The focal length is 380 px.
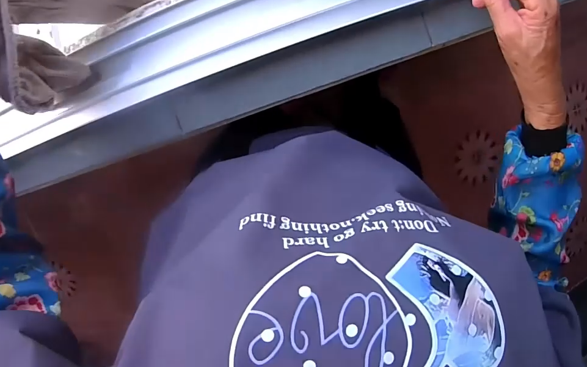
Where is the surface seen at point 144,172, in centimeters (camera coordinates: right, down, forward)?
(-52.8, -3.6, 127.1)

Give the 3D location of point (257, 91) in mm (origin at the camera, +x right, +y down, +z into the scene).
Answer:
(-36, -95, 385)

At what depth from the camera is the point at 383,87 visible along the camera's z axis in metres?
1.08

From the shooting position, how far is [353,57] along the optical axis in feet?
1.24

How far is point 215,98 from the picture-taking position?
38.6cm

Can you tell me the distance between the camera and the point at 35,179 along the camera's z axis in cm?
40.6

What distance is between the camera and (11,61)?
8.80 inches

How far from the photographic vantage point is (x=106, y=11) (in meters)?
0.34

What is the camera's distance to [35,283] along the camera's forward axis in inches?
10.08

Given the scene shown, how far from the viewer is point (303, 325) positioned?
17.6cm

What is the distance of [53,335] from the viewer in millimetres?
237

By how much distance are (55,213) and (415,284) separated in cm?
152.8

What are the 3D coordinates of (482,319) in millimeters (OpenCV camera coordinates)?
(111, 75, 182)
